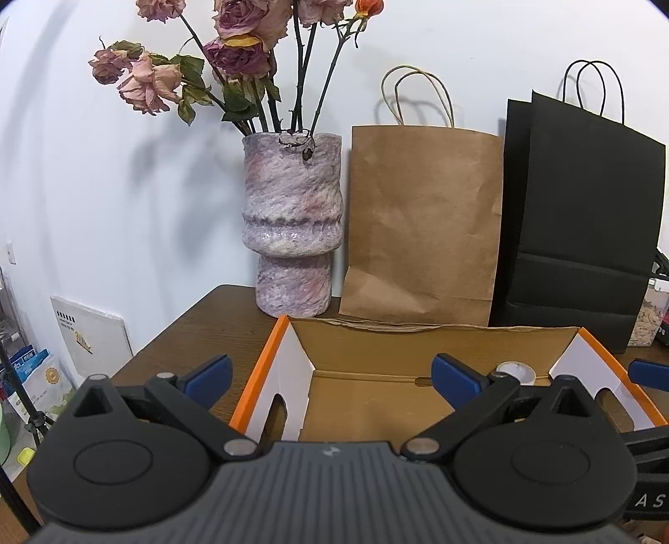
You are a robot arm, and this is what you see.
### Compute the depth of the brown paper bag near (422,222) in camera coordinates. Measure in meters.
0.378 m

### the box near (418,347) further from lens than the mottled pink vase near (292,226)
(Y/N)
N

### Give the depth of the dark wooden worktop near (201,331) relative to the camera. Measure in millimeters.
382 mm

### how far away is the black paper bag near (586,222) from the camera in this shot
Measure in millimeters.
289 mm

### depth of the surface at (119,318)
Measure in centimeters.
66.7 cm

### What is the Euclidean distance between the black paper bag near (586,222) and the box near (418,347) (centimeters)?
27.0 cm

